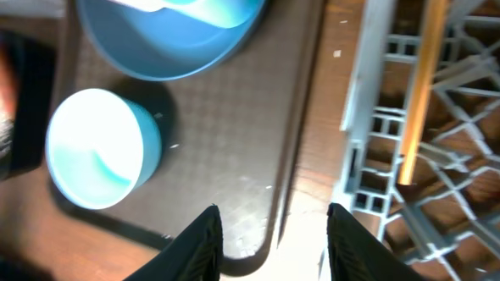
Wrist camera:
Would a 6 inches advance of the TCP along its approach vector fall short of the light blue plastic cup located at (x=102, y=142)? yes
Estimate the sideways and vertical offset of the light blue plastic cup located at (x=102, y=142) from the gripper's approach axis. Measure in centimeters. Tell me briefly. Go 19.9 centimeters to the left and 8.0 centimeters down.
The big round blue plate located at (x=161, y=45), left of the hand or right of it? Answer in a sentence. To grasp the big round blue plate located at (x=161, y=45), the jaws have to slide left.
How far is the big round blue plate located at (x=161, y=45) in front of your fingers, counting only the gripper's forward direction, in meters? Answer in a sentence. Only counting the approach direction, the big round blue plate located at (x=161, y=45) is forward of the fingertip plane by 0.234 meters.
